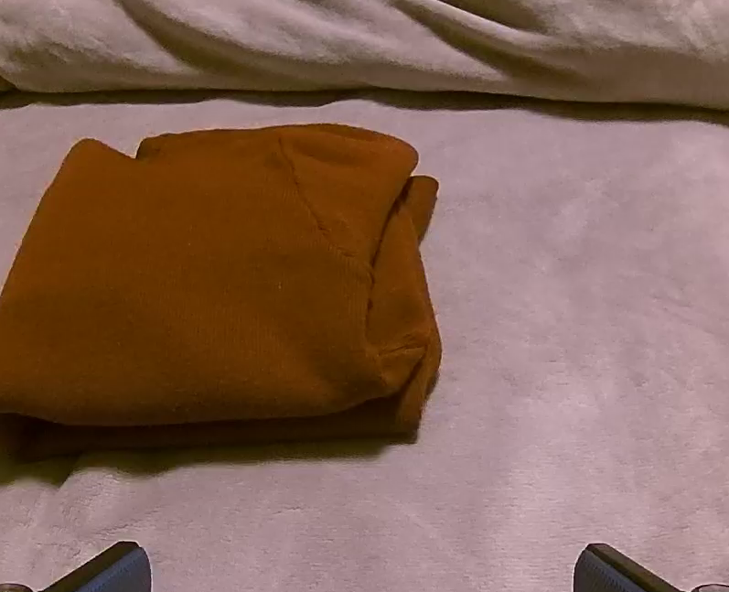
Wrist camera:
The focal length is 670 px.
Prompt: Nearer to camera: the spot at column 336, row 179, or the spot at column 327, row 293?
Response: spot at column 327, row 293

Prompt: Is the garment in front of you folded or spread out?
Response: It is folded into a compact bundle.

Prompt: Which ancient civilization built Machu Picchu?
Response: Machu Picchu was built by the Inca in the 15th century.

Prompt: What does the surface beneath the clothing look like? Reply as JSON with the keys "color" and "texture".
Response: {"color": "pale pinkish-lilac", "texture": "soft and plush"}

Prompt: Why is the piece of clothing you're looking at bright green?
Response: It isn't green; it's rust-orange.

